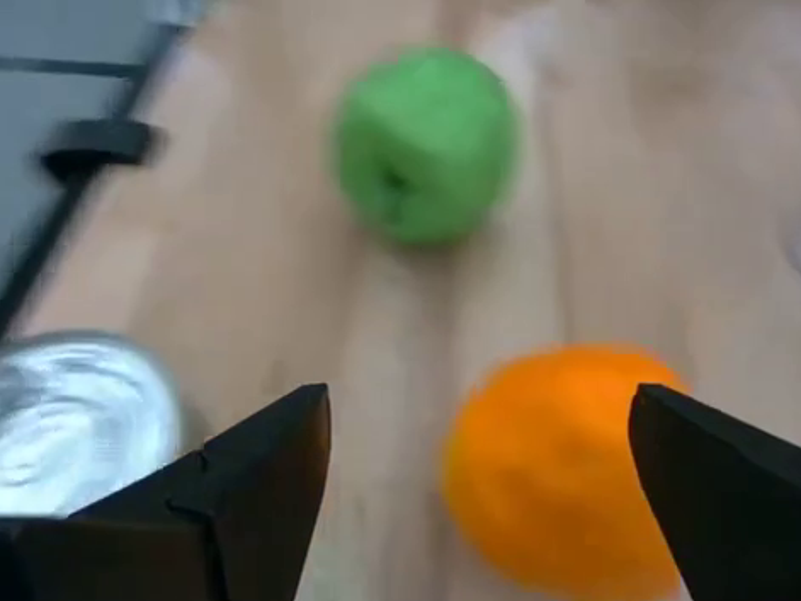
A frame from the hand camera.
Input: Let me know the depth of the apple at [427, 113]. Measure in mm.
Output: 191 mm
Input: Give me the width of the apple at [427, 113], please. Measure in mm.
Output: 70 mm
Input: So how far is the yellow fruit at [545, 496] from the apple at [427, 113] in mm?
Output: 133 mm
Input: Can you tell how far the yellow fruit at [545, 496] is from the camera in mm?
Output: 125 mm
